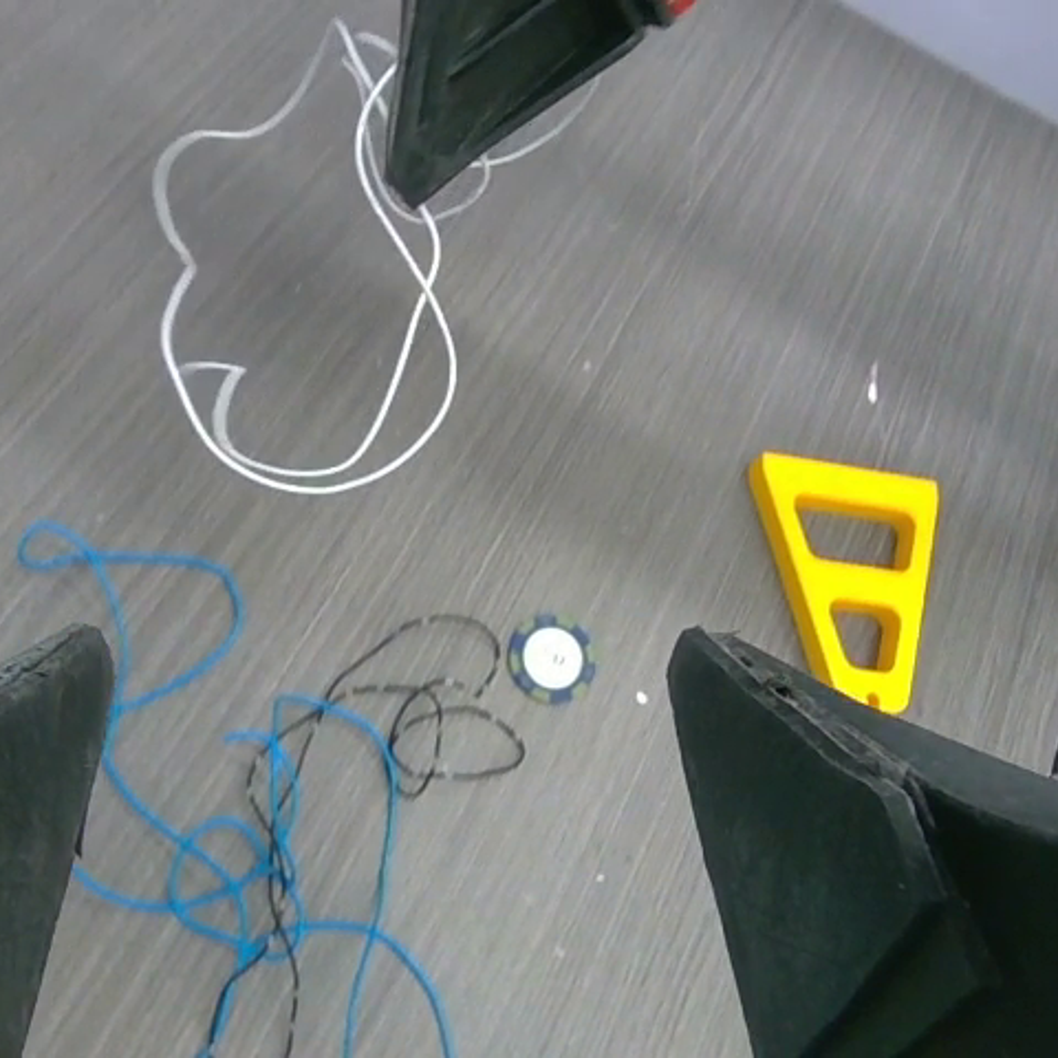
- Which way across the photo must the yellow triangle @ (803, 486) be dragged so that it reaches the poker chip? Answer right or left.
- left
- Would the gripper, opening to 2 cm, be too small for the poker chip? Answer yes or no.
- yes
